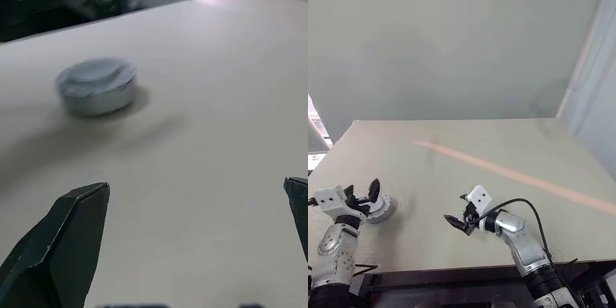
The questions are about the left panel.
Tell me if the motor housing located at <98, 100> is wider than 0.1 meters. no
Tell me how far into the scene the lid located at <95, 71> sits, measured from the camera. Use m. 0.295 meters
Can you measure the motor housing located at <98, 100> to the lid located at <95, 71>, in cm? 3.9 centimeters
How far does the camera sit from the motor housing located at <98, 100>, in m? 0.280 meters
